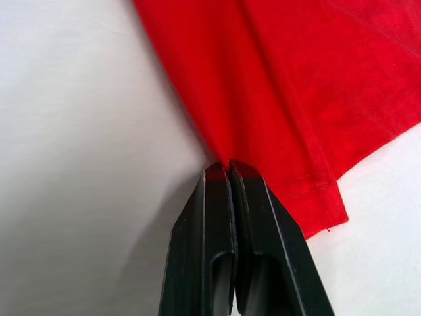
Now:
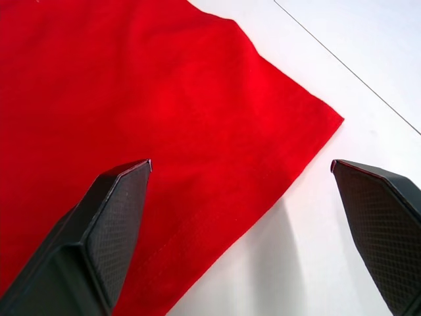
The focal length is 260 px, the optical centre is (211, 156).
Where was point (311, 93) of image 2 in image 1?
out of view
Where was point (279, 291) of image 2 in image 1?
out of view
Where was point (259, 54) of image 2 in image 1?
out of view
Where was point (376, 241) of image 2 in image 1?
on the gripper
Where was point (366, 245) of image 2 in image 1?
on the gripper
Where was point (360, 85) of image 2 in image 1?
out of view
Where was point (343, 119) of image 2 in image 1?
out of view
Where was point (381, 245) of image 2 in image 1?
on the gripper
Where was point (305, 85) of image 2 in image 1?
out of view
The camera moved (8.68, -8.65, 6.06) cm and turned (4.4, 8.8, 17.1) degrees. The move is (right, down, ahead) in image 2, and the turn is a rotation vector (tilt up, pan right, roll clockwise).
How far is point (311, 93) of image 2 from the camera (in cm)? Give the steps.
Match in image 1: out of view, so can't triangulate
Depth ≈ 17.7 cm
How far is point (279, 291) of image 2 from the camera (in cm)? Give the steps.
Match in image 1: out of view, so can't triangulate
Depth ≈ 10.4 cm
